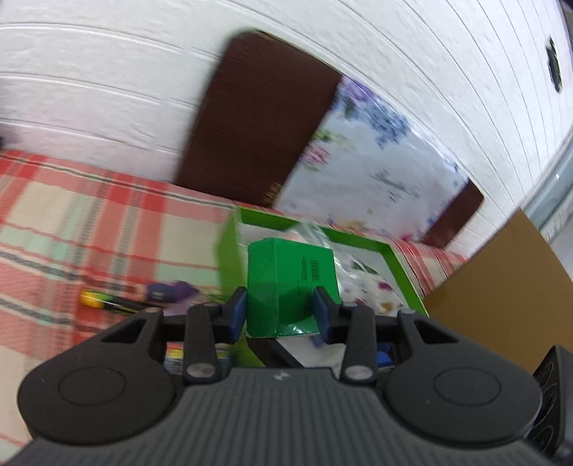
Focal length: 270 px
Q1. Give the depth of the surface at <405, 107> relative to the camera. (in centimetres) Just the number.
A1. 40.1

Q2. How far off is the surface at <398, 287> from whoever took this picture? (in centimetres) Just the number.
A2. 38.9

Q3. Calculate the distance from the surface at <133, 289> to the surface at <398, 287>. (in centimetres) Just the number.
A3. 37.0

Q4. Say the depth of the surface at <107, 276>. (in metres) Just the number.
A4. 0.223

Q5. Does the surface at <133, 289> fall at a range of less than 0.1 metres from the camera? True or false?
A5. False.

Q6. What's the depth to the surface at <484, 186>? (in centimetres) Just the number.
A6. 65.6

